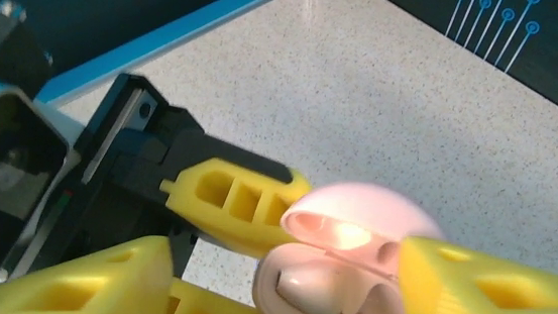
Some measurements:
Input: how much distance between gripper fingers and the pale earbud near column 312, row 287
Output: 1.1 cm
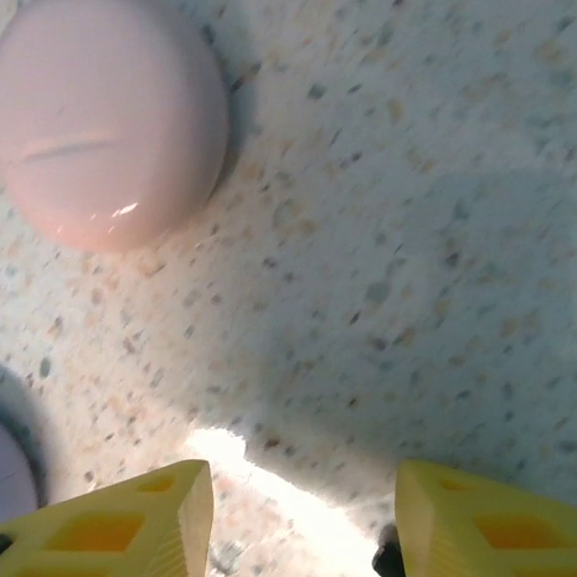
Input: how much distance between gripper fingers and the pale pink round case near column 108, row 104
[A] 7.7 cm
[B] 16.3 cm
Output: A
